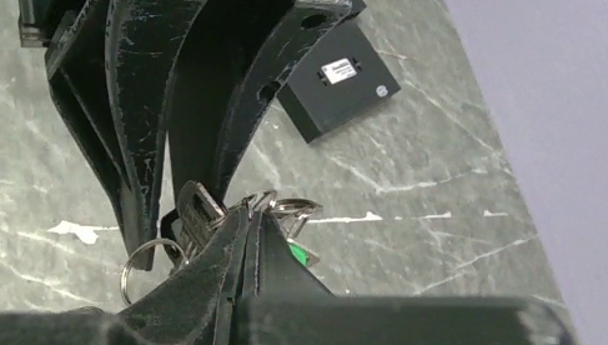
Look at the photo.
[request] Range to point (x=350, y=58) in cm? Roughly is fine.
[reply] 61 cm
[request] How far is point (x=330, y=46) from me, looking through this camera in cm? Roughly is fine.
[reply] 60 cm
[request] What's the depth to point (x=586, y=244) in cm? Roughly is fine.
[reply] 68 cm
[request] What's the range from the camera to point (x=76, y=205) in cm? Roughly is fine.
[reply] 40 cm
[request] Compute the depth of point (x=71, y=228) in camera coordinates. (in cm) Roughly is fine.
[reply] 39 cm
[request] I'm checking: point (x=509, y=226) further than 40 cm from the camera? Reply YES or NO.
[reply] YES
